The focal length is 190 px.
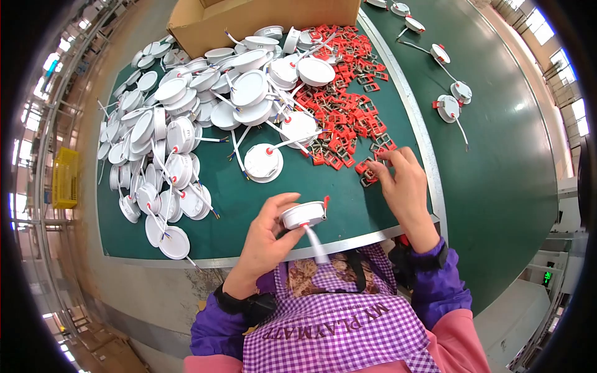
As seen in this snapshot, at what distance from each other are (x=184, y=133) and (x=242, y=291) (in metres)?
0.270

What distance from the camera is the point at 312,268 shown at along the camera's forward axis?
1.188ft

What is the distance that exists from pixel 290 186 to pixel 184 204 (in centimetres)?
21.2

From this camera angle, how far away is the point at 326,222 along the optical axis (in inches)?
12.80

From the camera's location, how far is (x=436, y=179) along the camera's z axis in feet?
1.092

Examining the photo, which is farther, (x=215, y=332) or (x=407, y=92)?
(x=407, y=92)

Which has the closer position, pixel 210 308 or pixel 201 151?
pixel 210 308

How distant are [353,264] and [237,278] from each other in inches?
8.88

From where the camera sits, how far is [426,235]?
0.236 meters

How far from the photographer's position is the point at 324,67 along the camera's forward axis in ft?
1.069

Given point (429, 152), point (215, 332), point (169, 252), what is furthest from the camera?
point (429, 152)

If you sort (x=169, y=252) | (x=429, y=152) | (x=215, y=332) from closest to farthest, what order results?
(x=215, y=332) → (x=169, y=252) → (x=429, y=152)

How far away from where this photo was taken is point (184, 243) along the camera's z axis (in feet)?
0.983

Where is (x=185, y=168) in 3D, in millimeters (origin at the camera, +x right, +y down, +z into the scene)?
(-208, -26, 292)

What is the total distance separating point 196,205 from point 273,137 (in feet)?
0.637

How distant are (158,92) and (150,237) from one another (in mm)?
304

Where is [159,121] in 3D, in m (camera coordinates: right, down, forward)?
(-0.250, -0.108, 0.252)

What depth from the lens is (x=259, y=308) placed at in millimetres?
257

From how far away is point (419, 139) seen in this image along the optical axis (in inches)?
13.39

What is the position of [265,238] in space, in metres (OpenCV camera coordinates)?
(-0.049, 0.073, 0.243)

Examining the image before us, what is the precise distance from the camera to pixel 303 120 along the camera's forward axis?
32.8 cm

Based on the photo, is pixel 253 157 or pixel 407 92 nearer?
pixel 253 157

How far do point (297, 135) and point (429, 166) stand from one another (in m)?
0.273
